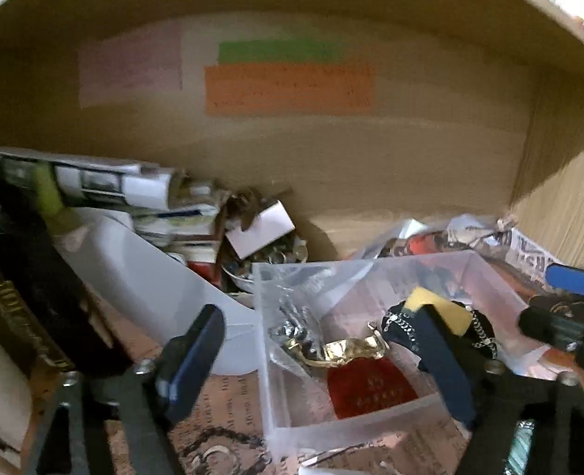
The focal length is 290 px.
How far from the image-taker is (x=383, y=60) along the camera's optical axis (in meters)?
0.291

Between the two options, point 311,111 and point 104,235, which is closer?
point 104,235

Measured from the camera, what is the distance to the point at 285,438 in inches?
5.13

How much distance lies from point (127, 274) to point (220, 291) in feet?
0.337

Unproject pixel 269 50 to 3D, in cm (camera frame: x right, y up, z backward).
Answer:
(-3.0, 21.1, -27.4)

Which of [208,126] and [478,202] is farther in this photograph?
[478,202]

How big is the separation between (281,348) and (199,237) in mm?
129

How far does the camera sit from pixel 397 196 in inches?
15.62

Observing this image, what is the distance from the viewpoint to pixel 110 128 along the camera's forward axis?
0.943ft

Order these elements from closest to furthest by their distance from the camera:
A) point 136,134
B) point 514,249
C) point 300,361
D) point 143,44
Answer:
point 300,361 < point 143,44 < point 136,134 < point 514,249

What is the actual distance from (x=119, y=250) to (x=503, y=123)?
21.36 inches

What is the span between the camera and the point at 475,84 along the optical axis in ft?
1.014

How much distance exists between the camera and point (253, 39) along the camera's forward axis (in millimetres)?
265

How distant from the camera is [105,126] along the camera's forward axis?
0.284 m

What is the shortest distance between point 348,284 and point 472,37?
1.183ft

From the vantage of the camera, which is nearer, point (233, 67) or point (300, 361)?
point (300, 361)

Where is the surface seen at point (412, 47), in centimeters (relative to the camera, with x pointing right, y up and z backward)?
(14.7, 24.3, -28.1)

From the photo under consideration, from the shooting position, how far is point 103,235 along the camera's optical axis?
0.208m

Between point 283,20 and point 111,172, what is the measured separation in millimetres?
241

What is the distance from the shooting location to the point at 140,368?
76 mm

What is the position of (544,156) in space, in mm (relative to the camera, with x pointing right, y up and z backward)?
(418, 136, -325)

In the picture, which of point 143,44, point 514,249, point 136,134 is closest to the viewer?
point 143,44

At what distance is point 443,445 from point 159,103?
1.473 ft
